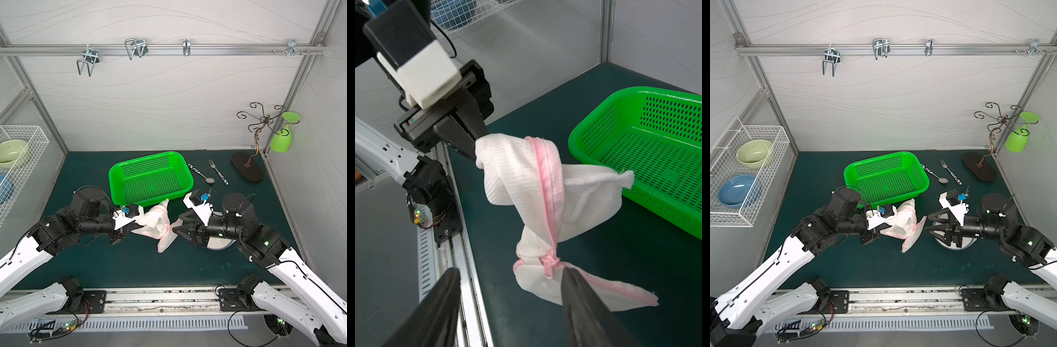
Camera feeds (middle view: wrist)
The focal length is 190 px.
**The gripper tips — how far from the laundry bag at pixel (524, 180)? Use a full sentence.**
The laundry bag at pixel (524, 180) is located 0.056 metres from the end effector's fingertips.

